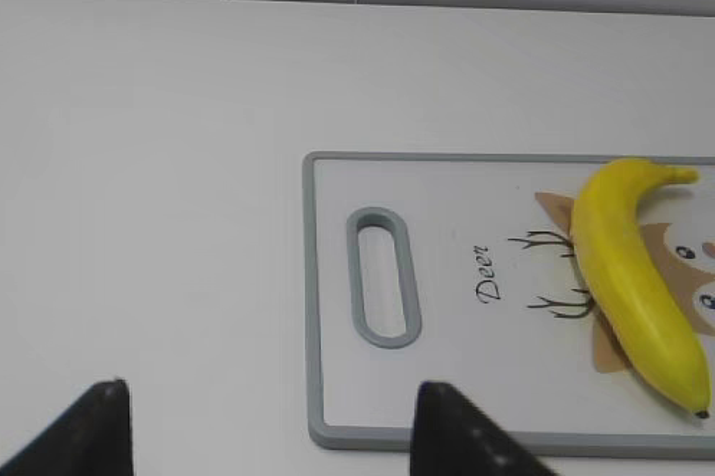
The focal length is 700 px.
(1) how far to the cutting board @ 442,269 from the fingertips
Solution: 34.8 cm
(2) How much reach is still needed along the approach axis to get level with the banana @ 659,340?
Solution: 23.6 cm
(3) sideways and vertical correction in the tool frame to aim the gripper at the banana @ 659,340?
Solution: 20.8 cm to the right and 10.6 cm down
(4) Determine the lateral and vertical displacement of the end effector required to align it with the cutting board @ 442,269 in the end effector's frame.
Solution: 11.2 cm to the right and 9.8 cm down
